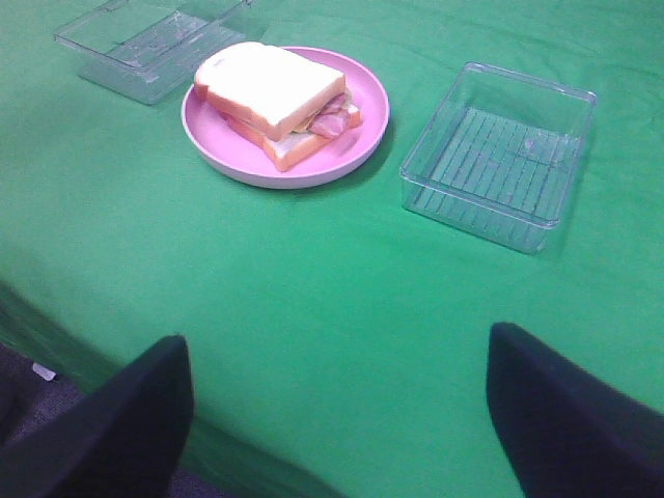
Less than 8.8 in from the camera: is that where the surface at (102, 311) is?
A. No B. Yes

A.

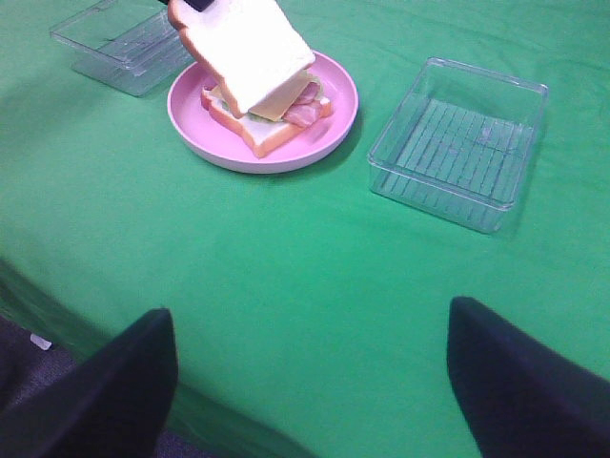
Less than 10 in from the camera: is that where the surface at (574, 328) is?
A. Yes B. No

B.

